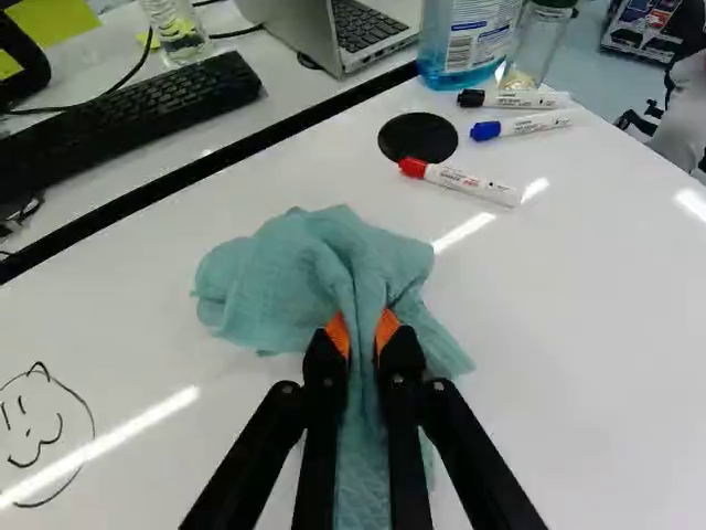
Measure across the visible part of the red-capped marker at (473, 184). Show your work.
Real size ≈ 12.1 cm
Opposite edges: (398, 162), (520, 199)
Size in pixels = √((520 - 398)² + (199 - 162)²) = 127 px
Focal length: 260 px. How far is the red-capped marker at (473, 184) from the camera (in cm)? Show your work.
Depth = focal length × real size / size in pixels = 260 × 12.1 / 127 = 24.8 cm
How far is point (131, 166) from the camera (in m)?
0.307
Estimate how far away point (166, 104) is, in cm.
30.9
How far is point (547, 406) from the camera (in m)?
0.178
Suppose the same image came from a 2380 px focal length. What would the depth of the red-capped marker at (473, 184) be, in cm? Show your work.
Depth = focal length × real size / size in pixels = 2380 × 12.1 / 127 = 226.8 cm
